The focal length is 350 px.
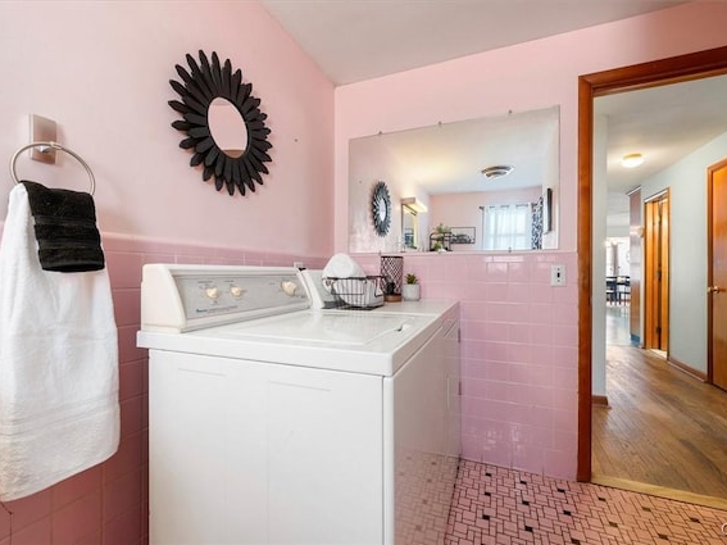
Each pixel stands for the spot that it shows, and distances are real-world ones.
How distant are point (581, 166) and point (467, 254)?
702 millimetres

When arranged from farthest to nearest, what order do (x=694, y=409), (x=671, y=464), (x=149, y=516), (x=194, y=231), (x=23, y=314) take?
(x=694, y=409)
(x=671, y=464)
(x=194, y=231)
(x=149, y=516)
(x=23, y=314)

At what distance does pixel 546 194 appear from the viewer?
1.84m

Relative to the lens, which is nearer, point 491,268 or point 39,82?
point 39,82

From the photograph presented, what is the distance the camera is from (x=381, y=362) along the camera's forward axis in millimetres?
692

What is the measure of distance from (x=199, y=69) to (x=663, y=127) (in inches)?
142

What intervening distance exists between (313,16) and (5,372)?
5.80ft

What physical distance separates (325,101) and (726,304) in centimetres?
369

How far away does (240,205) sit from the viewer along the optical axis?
149 cm

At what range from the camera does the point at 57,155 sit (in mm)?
883

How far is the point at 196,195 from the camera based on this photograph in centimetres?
128

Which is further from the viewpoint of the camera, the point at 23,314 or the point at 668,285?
the point at 668,285

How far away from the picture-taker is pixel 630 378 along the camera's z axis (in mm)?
3361

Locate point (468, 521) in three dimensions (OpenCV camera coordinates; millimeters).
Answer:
(448, 1060, 1477)

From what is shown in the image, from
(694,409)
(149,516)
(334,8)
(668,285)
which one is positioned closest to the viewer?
(149,516)

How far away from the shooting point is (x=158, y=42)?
44.9 inches

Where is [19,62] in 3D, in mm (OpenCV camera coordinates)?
(-814, -498, 819)

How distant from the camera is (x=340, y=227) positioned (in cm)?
227

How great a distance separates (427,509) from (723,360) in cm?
355

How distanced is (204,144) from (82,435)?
0.99m

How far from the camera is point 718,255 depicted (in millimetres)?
3071

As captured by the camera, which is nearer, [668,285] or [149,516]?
[149,516]

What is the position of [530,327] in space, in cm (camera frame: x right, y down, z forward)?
(88, 29, 184)
